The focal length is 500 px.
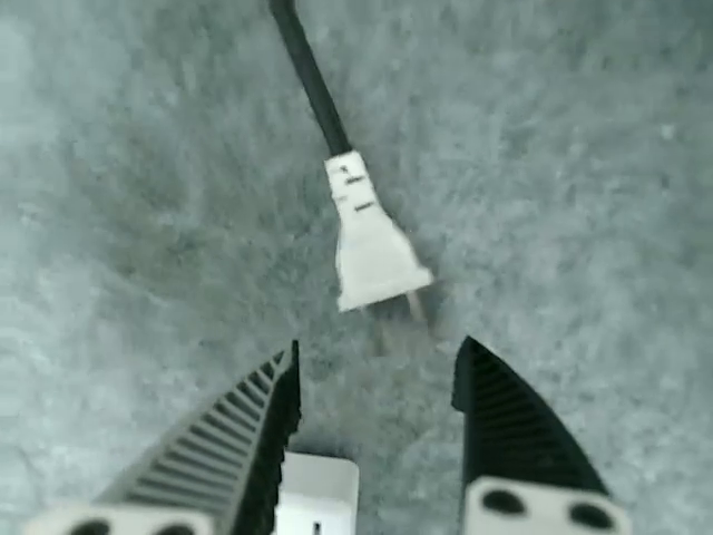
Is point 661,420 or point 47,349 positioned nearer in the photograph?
point 661,420

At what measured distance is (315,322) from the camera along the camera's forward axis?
147 mm

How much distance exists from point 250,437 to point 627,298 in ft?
0.339

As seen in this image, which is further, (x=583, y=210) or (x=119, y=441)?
(x=119, y=441)

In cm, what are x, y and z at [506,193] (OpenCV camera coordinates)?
(4.0, -2.0, 13.2)

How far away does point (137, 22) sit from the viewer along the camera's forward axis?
0.441ft

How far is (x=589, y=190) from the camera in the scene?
0.129 m

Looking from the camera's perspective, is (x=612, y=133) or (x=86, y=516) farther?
(x=612, y=133)

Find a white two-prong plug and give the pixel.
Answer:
(374, 254)

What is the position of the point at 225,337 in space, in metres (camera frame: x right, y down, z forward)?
(-0.039, 0.021, 0.152)

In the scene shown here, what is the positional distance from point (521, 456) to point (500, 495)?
0.011 m

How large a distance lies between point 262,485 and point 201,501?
13mm

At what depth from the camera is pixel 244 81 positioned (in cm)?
13.4

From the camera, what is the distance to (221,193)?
142 millimetres

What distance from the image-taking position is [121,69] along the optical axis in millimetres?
138

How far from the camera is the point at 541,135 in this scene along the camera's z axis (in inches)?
5.03

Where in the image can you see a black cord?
[310,77]

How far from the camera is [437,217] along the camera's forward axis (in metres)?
0.136

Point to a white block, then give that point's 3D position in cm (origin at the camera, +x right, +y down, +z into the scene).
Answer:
(316, 499), at (-1.1, 6.6, 14.4)

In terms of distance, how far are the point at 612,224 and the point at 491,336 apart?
1.68 inches
